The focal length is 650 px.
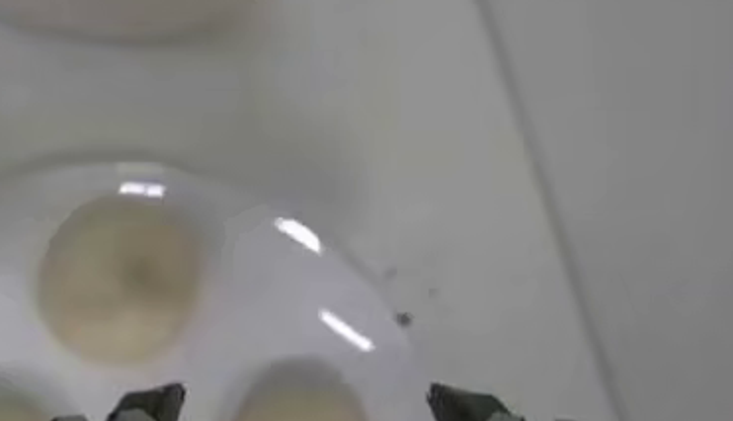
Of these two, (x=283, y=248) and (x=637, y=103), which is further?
(x=637, y=103)

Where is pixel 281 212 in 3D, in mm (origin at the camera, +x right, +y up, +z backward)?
(-49, -1, -365)

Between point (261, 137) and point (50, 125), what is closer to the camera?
point (50, 125)

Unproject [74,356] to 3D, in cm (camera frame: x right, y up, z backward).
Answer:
(-14.0, -7.0, -29.3)

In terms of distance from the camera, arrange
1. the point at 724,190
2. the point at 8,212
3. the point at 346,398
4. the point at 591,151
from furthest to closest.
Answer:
the point at 591,151
the point at 724,190
the point at 346,398
the point at 8,212

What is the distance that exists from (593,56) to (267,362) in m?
0.338

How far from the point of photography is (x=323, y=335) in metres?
0.363

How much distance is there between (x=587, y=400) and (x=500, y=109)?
221 millimetres

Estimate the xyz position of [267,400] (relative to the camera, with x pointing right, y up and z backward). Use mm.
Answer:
(-53, -101, -339)

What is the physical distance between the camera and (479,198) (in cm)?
47.9

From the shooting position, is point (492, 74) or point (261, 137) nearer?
point (261, 137)

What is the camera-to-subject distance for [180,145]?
372 mm

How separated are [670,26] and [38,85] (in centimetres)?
39.9

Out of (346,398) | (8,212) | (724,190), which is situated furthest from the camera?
(724,190)

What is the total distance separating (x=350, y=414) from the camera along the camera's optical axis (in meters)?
0.354

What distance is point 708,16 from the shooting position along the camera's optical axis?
44.0cm

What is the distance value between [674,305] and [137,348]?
364 millimetres

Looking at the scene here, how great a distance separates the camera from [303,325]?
1.181ft

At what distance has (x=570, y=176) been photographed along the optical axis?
0.535 meters

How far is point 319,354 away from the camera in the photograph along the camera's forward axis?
36.1 centimetres

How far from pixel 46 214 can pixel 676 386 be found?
1.410ft

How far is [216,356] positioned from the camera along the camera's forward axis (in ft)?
1.103

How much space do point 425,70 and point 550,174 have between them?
0.414 feet
